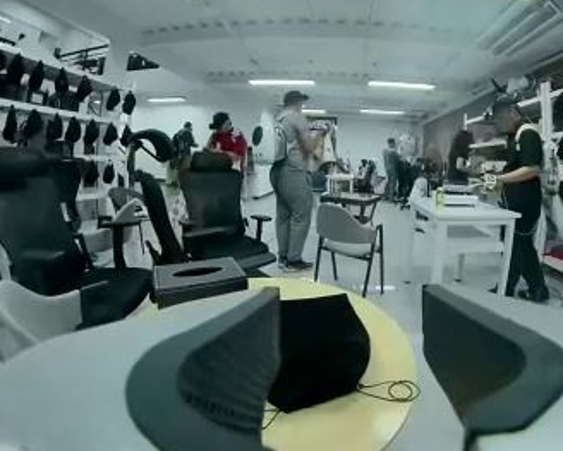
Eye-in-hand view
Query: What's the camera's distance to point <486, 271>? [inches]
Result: 84.7 inches
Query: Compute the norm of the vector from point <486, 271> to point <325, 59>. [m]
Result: 3.911 meters
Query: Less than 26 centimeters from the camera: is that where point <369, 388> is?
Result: No
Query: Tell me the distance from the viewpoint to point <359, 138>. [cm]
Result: 446.9 centimeters
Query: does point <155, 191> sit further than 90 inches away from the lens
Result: No
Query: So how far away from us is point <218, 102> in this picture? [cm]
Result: 483.6 centimeters
